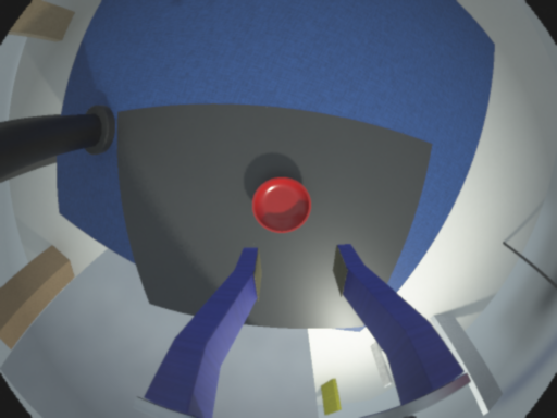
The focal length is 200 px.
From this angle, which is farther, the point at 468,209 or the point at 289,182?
the point at 468,209

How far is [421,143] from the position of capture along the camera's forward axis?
0.252m

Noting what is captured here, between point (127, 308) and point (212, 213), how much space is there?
0.502 metres

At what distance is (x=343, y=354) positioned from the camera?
1.950 metres

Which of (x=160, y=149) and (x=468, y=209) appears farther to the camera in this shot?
(x=468, y=209)

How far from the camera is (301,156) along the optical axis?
0.266 m

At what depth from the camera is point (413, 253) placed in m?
0.326

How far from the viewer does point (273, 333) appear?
0.621 meters

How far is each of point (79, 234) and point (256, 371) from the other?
87.98 inches

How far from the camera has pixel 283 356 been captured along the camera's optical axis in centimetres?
54.1

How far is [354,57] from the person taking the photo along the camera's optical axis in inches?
8.33

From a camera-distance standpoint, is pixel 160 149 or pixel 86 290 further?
pixel 86 290

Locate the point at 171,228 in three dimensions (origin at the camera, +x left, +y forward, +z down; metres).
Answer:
(0.181, 0.306, 0.032)

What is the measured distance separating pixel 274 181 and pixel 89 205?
15.59 inches

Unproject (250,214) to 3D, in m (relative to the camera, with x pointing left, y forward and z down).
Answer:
(0.041, 0.297, 0.009)

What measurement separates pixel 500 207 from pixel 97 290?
322.1 centimetres

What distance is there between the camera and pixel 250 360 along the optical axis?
0.489 metres

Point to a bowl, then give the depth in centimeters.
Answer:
(281, 205), 28.7 centimeters
